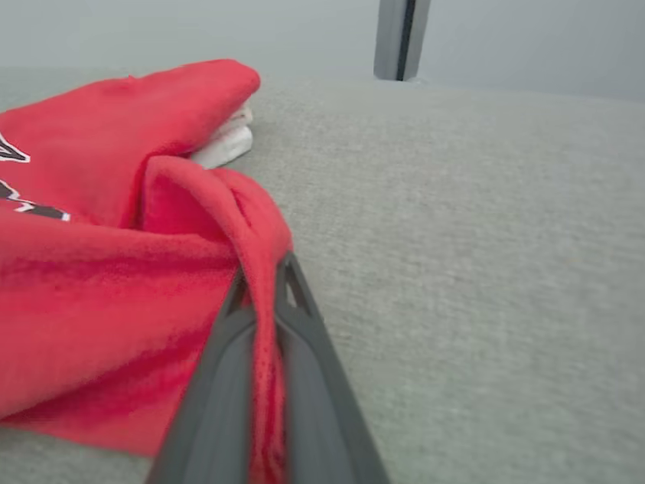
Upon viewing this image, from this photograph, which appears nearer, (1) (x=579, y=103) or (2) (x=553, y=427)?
(2) (x=553, y=427)

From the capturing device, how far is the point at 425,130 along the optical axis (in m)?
0.235

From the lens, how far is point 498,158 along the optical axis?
8.32 inches

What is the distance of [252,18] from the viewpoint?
0.560m

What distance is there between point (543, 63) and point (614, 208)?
42.9cm

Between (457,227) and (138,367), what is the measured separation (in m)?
0.138

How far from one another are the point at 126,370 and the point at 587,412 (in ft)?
0.460

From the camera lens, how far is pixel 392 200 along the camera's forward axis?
0.184 m

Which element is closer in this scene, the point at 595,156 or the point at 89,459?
the point at 89,459

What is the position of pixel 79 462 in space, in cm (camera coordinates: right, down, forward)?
(-7.4, 6.8, 10.5)

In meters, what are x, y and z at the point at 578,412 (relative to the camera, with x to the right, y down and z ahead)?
(0.076, 0.051, 0.119)

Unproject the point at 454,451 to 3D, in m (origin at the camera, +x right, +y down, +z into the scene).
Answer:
(0.037, 0.060, 0.111)

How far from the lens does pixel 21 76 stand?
1.116ft

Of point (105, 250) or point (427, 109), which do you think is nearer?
point (105, 250)

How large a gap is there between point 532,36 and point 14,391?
0.619m

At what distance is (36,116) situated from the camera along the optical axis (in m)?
0.215

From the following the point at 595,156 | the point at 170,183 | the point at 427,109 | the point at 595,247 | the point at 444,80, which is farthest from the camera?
the point at 444,80

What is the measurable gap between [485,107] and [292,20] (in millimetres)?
405

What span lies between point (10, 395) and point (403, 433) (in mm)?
117

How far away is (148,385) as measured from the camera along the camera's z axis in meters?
0.110

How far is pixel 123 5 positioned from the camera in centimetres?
58.7

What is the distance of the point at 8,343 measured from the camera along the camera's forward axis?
10.3 centimetres

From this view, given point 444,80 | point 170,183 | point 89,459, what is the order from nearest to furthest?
point 89,459 → point 170,183 → point 444,80
